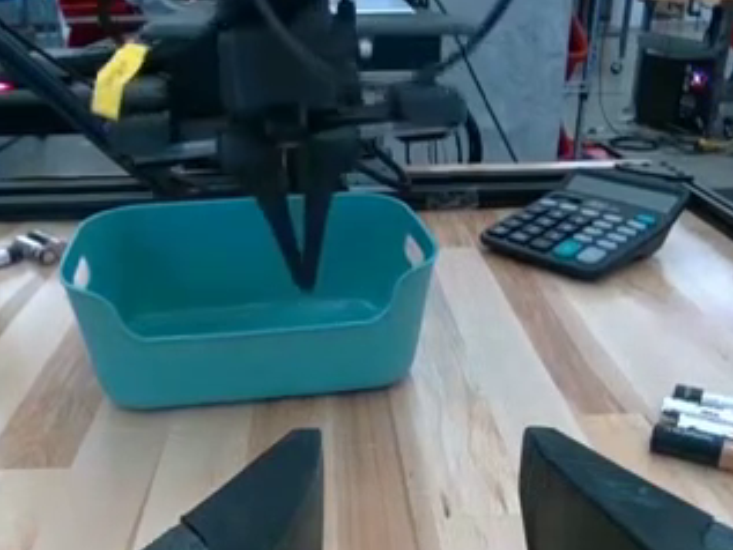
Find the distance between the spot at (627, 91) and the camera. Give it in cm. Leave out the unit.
416.7
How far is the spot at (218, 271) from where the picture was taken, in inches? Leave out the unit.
19.7
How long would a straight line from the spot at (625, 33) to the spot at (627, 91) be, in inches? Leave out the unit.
11.7
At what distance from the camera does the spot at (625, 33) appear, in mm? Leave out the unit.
4051
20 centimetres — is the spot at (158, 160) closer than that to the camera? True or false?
False.
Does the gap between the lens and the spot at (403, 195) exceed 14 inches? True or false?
True.
